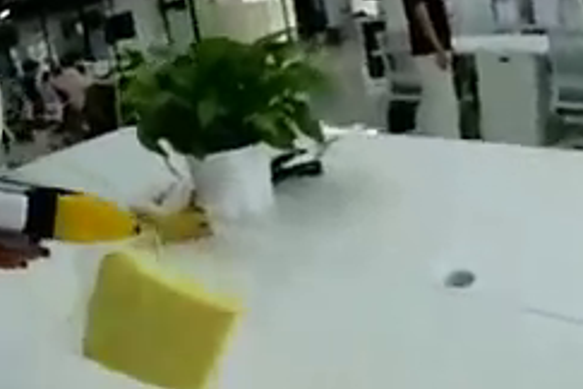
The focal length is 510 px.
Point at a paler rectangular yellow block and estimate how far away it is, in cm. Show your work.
Position in the image: (159, 330)
Endpoints: (92, 297), (222, 352)
Size in the image = sqrt((222 - 92)^2 + (352 - 297)^2) = 141 px
True size ≈ 8.8 cm
Depth = focal length * true size / size in the image = 510 * 8.8 / 141 = 31.8 cm
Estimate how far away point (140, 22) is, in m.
5.820
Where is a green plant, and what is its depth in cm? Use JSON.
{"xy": [229, 94], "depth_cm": 81.5}
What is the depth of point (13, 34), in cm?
536.4
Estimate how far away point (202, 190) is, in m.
0.888
